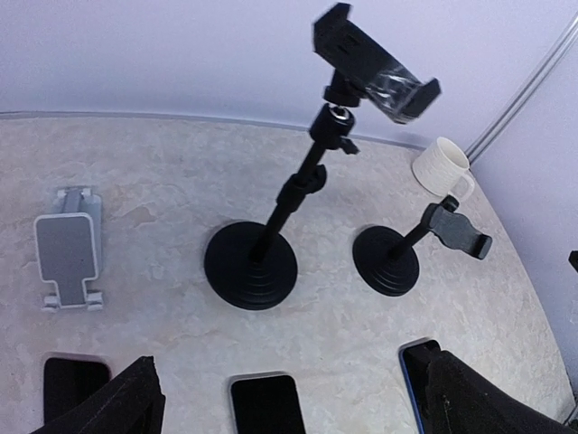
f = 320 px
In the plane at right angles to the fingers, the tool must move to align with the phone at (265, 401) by 25 millimetres left and 203 millimetres down.
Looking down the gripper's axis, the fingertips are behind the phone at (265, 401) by 111 millimetres.
